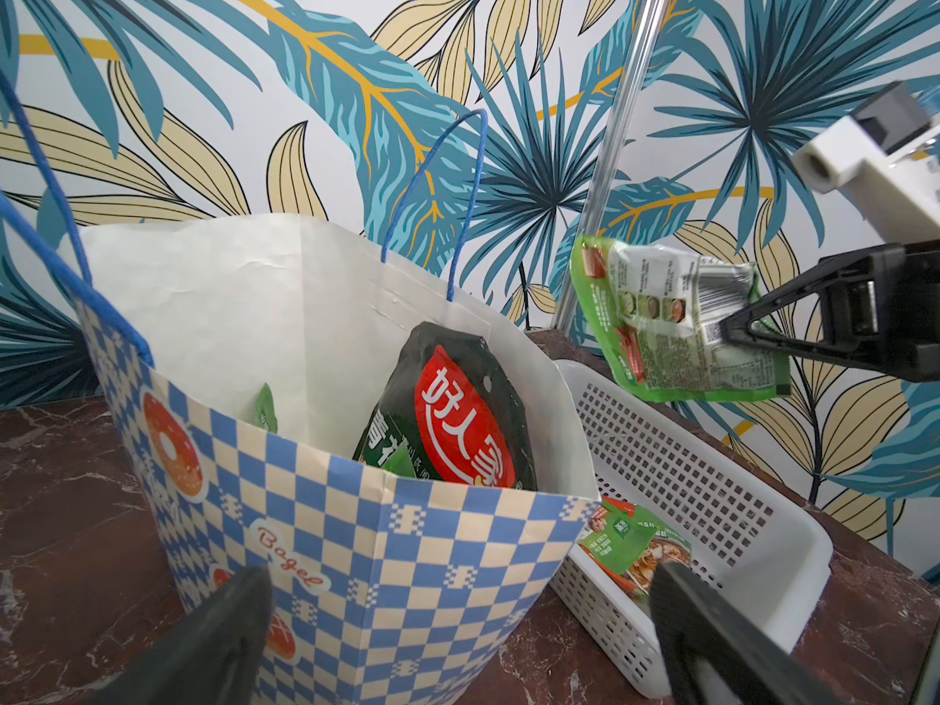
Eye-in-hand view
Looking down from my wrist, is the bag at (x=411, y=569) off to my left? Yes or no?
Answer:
yes
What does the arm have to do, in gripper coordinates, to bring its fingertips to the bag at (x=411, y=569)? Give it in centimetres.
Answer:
left by 1.8 centimetres, down by 4.4 centimetres, forward by 3.4 centimetres
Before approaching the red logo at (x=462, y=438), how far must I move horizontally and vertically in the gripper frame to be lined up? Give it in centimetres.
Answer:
right by 0.2 centimetres, down by 6.5 centimetres
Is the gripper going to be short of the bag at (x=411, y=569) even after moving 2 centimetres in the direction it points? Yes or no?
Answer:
yes
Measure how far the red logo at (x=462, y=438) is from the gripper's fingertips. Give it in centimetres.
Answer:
approx. 14.9 centimetres
